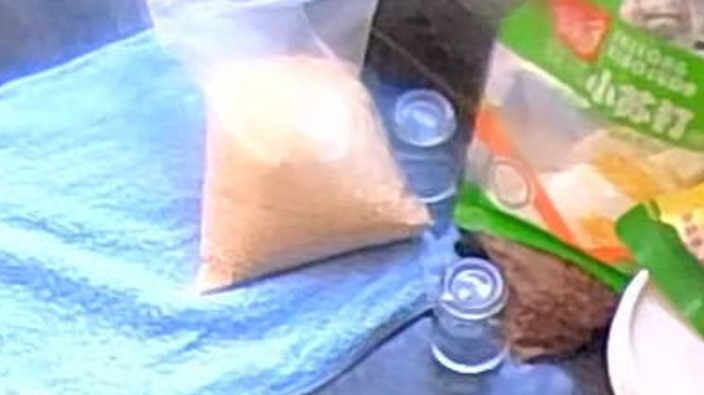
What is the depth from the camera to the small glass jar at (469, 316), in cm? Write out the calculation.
Edge pixels: (469, 257), (469, 376)
True size across the line of sight ≈ 6.4 cm
Size in pixels = 376 − 257 = 119 px
Focal length ≈ 1240 px
Distance from the camera = focal length × true size / size in pixels = 1240 × 6.4 / 119 = 66.7 cm
